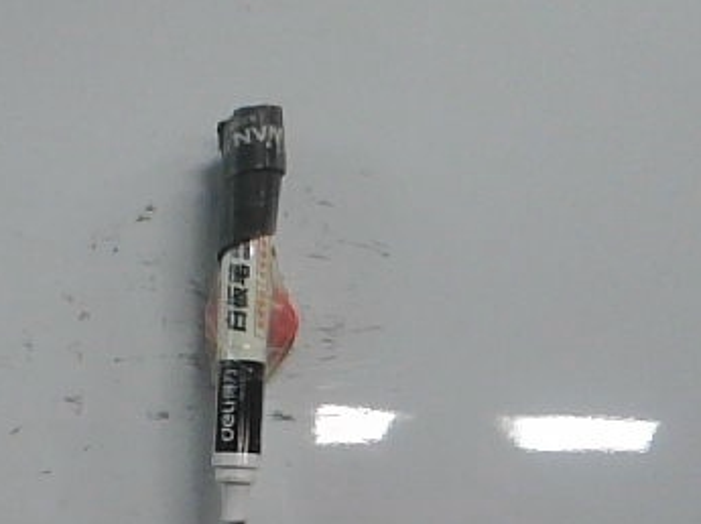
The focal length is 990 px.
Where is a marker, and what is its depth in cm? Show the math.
Position in the image: (250, 139)
Edges: (244, 521), (252, 107)
Apparent size = sqrt((252 - 244)**2 + (521 - 107)**2) = 414 px
Real size ~ 12.8 cm
Depth = focal length * real size / apparent size = 990 * 12.8 / 414 = 30.6 cm
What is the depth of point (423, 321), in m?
0.325
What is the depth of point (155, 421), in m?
0.322
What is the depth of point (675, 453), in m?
0.320
